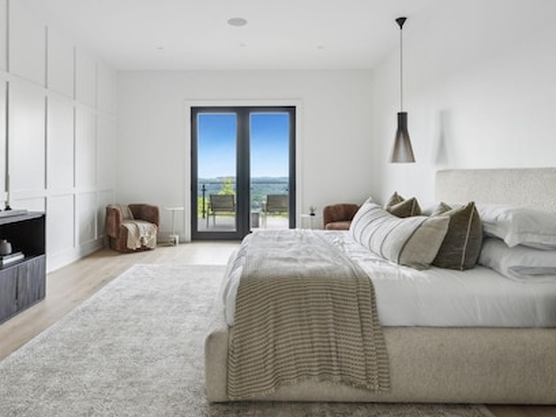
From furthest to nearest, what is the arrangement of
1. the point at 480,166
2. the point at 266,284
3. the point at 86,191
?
the point at 86,191 → the point at 480,166 → the point at 266,284

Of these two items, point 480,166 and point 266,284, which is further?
point 480,166

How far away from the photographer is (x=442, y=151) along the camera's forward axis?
429 cm

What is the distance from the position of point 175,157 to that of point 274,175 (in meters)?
1.67

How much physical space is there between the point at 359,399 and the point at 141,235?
4.51m

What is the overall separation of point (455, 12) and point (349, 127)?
304 centimetres

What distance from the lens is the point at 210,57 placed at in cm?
597

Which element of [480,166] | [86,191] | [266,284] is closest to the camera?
[266,284]

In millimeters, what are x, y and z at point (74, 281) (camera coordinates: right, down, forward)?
(-2127, 751, 4304)

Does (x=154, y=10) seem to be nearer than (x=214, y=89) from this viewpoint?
Yes

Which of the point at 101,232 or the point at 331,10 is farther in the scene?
the point at 101,232

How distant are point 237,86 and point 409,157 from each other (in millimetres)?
3271

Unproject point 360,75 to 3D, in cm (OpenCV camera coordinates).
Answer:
(133, -218, 681)

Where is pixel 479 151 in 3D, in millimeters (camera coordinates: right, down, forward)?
(1648, -479, 3569)

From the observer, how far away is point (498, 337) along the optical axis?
6.86ft

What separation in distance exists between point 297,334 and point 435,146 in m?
3.11

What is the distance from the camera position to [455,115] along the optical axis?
13.0ft

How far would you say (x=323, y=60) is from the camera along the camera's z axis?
624 cm

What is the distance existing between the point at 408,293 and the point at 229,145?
518 centimetres

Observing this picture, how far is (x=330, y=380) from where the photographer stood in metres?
2.04

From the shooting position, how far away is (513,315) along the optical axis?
2133mm

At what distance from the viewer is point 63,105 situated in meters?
4.82

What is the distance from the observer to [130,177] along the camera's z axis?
6.74 meters
